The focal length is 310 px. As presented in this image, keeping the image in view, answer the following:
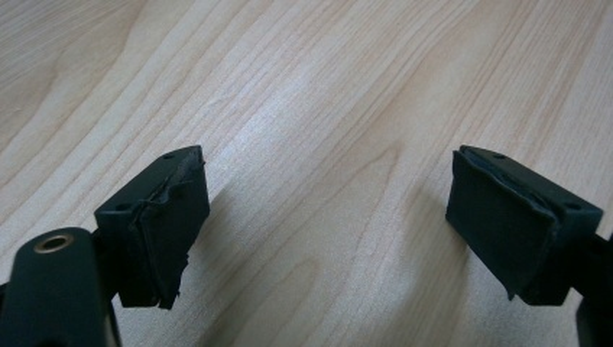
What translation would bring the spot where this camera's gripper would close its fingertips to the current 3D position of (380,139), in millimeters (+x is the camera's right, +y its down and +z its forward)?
(17, -14, 0)

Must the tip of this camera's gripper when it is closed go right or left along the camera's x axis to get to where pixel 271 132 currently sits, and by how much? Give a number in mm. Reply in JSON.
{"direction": "left", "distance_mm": 23}

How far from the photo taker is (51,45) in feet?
0.426

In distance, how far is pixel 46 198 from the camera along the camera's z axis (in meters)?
0.102

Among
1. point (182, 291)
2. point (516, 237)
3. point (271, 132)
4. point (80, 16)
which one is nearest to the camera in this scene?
point (516, 237)

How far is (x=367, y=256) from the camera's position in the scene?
9.5cm

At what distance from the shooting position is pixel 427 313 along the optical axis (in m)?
0.088

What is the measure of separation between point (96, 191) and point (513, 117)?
0.492ft

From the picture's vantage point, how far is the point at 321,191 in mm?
104

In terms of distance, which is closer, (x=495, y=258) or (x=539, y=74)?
(x=495, y=258)

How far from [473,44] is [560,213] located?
9.5 cm

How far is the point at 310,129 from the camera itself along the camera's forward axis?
11.3cm

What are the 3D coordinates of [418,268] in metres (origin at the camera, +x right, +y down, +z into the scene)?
(0.033, 0.028, 0.093)

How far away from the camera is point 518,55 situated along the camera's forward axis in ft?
0.422

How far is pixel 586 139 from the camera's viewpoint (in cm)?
11.2

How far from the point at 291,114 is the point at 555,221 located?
83 mm

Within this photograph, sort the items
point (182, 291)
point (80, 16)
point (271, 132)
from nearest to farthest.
point (182, 291) < point (271, 132) < point (80, 16)

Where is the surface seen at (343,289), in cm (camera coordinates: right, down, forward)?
(1.1, 3.4, 9.1)

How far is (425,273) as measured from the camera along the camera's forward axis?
9.3 centimetres

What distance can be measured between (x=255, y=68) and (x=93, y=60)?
0.067 meters

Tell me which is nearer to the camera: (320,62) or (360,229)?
(360,229)

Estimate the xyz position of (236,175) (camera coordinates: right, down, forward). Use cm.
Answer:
(-2.4, 0.1, 10.6)

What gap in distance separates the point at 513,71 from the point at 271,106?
98 mm

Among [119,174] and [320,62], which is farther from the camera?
[320,62]

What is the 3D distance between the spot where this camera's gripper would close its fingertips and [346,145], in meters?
0.013

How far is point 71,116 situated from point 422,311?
13.7 cm

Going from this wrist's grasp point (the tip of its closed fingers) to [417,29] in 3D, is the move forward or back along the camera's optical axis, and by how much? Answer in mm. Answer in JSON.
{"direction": "forward", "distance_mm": 23}
